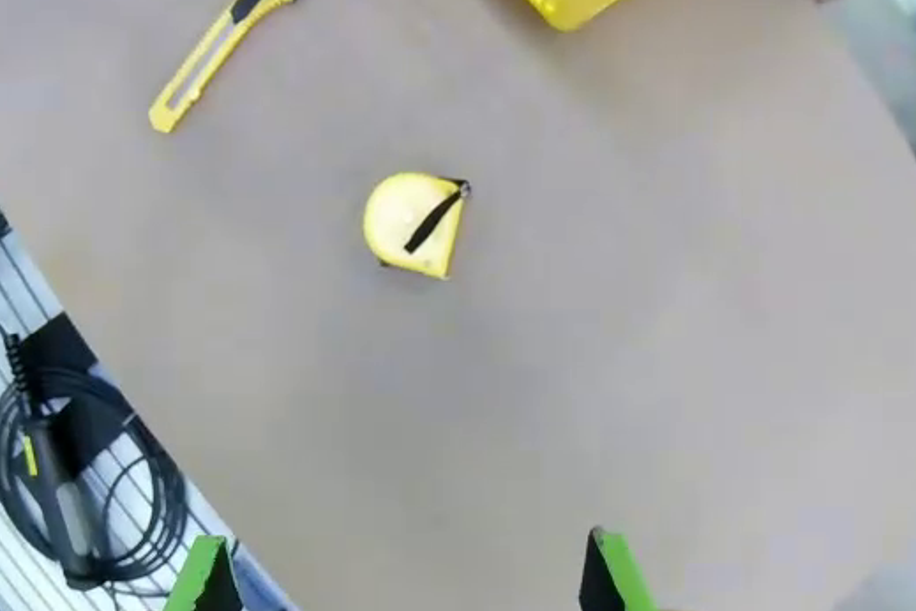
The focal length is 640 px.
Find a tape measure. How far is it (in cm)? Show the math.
Position in the image: (413, 223)
Endpoints: (364, 209), (458, 231)
Size in the image = sqrt((458 - 364)^2 + (231 - 209)^2) = 97 px
Physical size: about 5.9 cm
Distance = focal length * physical size / size in the image = 640 * 5.9 / 97 = 38.9 cm
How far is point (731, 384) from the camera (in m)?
0.407
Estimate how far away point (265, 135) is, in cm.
40.5
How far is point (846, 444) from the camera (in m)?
0.407
